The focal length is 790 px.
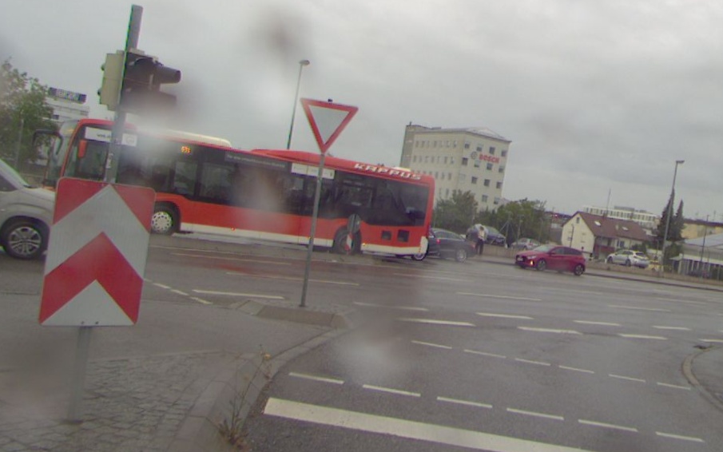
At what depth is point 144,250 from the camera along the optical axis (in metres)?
4.67

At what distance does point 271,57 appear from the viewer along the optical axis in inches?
449

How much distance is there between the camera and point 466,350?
433 inches

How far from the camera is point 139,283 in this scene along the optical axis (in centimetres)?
466

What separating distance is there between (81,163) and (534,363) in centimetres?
1632

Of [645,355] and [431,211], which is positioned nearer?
[645,355]

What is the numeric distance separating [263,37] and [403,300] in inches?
272

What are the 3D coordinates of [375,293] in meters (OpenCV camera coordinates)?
(0.36, 1.44, 17.84)

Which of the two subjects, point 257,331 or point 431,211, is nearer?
point 257,331

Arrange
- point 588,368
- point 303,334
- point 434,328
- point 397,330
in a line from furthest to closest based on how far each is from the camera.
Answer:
point 434,328
point 397,330
point 588,368
point 303,334

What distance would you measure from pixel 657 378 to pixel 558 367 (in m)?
1.76

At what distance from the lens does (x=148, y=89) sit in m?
8.77

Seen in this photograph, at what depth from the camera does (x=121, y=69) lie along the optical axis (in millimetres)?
9094

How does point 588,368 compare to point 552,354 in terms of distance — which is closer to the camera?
point 588,368

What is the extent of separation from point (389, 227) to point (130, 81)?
19.6 m

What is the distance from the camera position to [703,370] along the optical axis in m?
12.4

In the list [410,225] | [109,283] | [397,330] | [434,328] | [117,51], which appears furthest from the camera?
[410,225]

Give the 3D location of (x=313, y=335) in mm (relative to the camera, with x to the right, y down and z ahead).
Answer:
(-559, 1315, 10211)

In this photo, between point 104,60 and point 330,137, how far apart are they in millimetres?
3431

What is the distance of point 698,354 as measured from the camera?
49.0 ft

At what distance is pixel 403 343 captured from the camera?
1070 centimetres

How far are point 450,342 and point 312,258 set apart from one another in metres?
12.6

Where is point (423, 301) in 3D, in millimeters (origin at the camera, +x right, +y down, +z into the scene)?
(1383, 1575, 17269)
